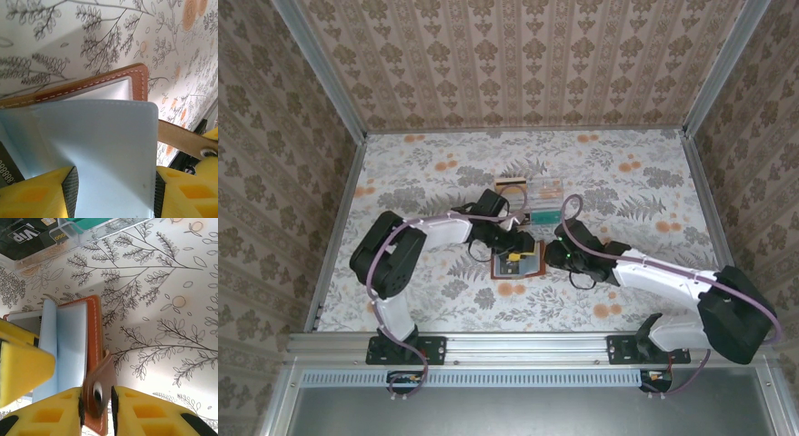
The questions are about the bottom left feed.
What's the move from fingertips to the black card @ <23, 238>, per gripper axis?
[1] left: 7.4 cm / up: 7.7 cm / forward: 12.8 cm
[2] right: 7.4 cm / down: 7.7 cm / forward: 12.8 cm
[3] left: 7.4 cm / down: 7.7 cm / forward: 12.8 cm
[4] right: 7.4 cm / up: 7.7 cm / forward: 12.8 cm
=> 1
